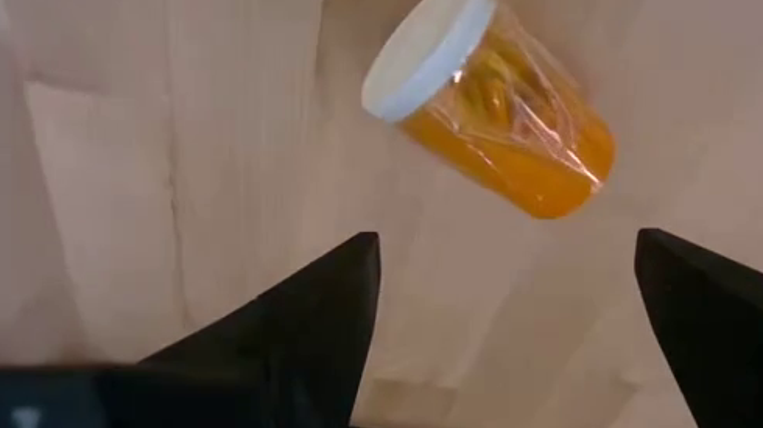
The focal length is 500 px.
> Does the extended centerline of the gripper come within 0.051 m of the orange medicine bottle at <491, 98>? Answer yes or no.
Yes
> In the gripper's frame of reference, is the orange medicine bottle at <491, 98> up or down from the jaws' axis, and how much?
0.030 m up
